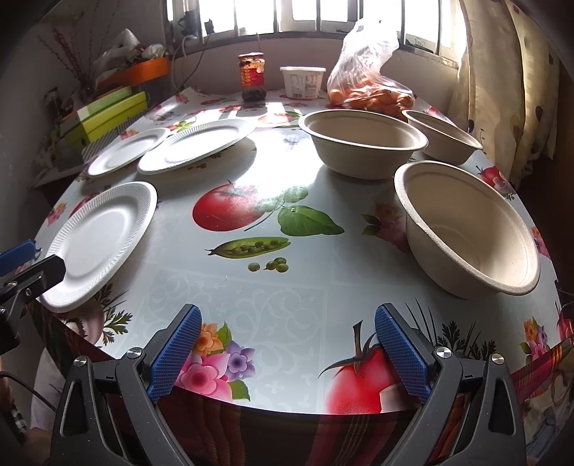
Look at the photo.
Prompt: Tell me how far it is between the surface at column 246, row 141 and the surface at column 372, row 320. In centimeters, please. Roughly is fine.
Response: About 27 centimeters

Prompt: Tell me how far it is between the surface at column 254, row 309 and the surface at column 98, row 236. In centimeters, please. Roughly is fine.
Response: About 19 centimeters

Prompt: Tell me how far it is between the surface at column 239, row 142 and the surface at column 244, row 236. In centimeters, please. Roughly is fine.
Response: About 19 centimeters

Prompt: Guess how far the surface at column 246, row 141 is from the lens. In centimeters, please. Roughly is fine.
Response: About 28 centimeters

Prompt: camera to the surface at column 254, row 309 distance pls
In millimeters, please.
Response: About 122 millimeters

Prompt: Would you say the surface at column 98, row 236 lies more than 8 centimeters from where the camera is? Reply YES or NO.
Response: YES

